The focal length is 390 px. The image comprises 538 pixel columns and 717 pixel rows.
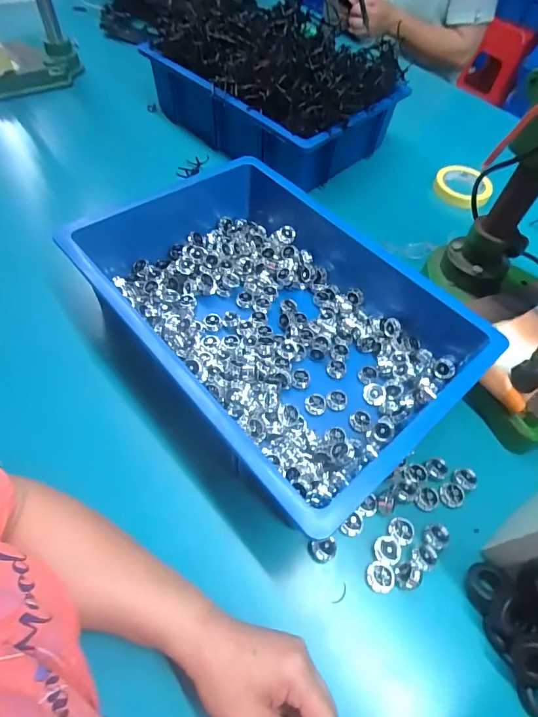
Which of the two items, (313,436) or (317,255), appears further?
(317,255)

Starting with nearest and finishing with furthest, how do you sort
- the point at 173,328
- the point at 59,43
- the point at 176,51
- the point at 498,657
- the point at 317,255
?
the point at 498,657 < the point at 173,328 < the point at 317,255 < the point at 176,51 < the point at 59,43

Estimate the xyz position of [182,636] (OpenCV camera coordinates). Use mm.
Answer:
(-66, 214, 299)

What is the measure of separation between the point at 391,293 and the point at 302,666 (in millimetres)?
419

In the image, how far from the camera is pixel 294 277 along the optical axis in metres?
0.578

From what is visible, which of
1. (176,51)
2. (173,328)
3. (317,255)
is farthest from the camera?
(176,51)

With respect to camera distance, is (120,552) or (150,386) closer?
(120,552)

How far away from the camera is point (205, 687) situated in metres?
0.284

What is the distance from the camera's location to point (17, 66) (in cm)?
105.4

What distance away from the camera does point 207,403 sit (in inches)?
14.42

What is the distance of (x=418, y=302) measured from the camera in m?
0.489

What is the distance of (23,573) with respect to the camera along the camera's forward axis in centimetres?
26.6

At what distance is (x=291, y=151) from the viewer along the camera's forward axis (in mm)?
679

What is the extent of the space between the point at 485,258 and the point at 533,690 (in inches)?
18.86

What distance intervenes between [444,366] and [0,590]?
47.5cm

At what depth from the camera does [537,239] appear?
2.336 ft

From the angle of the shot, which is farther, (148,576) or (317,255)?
(317,255)

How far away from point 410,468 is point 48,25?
1.439 meters

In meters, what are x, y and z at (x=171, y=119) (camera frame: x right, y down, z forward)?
(-0.244, -0.597, 0.969)

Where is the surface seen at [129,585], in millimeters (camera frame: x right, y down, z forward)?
(-113, 184, 315)

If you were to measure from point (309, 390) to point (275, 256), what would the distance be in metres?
0.231

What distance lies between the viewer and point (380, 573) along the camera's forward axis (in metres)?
0.374

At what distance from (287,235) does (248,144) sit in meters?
0.319
